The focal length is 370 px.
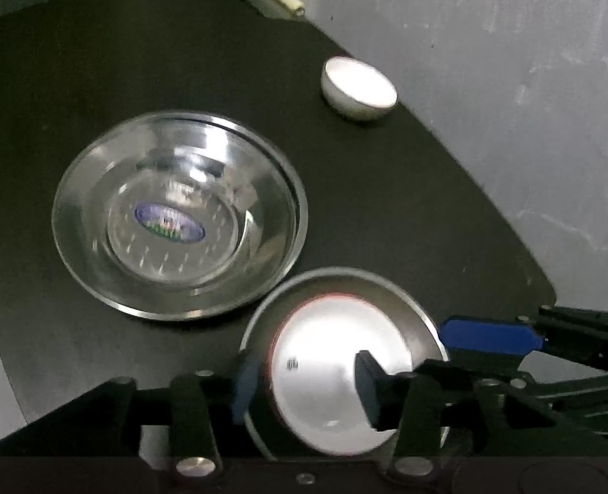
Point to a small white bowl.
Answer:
[359, 86]

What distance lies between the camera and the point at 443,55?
38.2 centimetres

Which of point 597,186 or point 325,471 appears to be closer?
point 325,471

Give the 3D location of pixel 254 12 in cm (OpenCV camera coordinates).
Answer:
(-7.2, -34.5, 46.4)

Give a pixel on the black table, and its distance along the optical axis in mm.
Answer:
(401, 206), 342 mm

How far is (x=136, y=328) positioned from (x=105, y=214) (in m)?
0.078

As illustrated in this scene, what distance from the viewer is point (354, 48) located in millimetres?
473

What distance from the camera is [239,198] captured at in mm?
265

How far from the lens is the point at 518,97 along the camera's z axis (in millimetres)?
337

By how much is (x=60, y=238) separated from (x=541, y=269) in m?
0.468

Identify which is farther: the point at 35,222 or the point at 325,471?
the point at 35,222

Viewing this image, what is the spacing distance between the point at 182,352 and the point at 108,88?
0.860ft

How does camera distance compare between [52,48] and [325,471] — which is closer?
[325,471]

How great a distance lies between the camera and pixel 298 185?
264 mm

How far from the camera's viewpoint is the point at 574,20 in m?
0.244

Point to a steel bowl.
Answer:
(421, 320)

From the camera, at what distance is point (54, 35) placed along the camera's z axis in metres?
0.321

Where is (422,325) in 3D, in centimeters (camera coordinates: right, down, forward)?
(6.1, 4.0, 18.3)

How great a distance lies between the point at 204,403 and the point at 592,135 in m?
0.410

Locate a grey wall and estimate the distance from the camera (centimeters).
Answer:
(550, 76), 29.6 centimeters

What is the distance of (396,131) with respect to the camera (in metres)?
0.408
